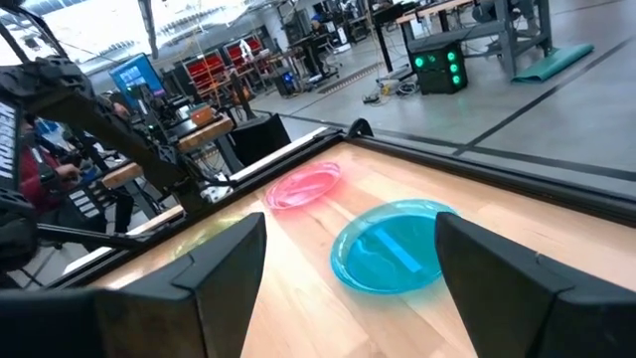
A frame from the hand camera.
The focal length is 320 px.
distance from camera to the point at <484, 125> = 2.44 metres
nearer to lens (the point at <567, 271> / the point at <500, 140>) = the point at <567, 271>
true distance the point at <389, 314> to the point at <359, 187> = 0.27 metres
depth of the point at <359, 187> = 0.55 metres
the point at <484, 125> to the point at <274, 140> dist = 1.69 metres
the point at <274, 140> distance to camera = 2.81 metres
direct distance the point at <567, 271>–the point at <500, 140> = 2.43 metres
